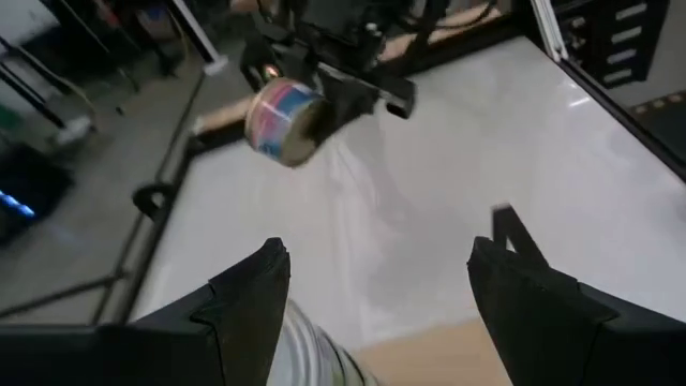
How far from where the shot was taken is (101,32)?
384.2 cm

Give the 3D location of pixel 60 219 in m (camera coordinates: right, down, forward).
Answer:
(-2.316, 0.185, 2.779)

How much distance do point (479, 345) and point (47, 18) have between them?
5.117 meters

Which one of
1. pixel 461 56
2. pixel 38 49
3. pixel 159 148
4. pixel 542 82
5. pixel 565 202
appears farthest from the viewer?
pixel 38 49

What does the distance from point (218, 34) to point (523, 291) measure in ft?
14.262

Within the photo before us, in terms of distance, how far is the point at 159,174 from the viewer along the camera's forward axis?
2651 mm

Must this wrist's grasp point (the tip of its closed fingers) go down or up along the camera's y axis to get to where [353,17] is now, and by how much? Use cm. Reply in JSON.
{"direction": "up", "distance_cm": 18.0}

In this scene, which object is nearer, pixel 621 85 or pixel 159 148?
pixel 621 85

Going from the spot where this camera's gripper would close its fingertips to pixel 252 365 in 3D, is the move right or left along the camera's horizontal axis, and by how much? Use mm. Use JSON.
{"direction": "left", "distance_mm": 31}

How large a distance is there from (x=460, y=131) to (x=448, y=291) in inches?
10.38

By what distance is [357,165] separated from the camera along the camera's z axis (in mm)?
565

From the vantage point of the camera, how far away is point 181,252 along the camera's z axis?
582mm

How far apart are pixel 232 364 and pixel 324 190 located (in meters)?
0.490

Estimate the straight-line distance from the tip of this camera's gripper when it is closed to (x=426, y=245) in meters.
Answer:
0.325

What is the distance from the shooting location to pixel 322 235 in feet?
1.615

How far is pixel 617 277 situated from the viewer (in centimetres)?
31.9

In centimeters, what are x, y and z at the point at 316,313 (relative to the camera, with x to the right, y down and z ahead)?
(-3.5, 13.9, 41.2)

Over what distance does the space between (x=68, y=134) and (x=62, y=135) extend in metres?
0.070

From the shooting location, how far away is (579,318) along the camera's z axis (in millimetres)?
61

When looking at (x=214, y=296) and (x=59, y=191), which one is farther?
(x=59, y=191)

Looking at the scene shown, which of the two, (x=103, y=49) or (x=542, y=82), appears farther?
(x=103, y=49)

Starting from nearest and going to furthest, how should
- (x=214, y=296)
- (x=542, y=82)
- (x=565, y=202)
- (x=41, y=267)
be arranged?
(x=214, y=296) < (x=565, y=202) < (x=542, y=82) < (x=41, y=267)

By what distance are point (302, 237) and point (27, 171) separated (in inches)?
138.25

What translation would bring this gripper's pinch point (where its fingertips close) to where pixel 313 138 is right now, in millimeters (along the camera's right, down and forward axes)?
(-40, -71, 207)

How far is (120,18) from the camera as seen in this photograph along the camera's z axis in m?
3.752

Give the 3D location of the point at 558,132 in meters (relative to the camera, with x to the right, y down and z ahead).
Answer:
(0.282, -0.085, 0.457)

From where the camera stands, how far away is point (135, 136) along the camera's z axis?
10.949ft
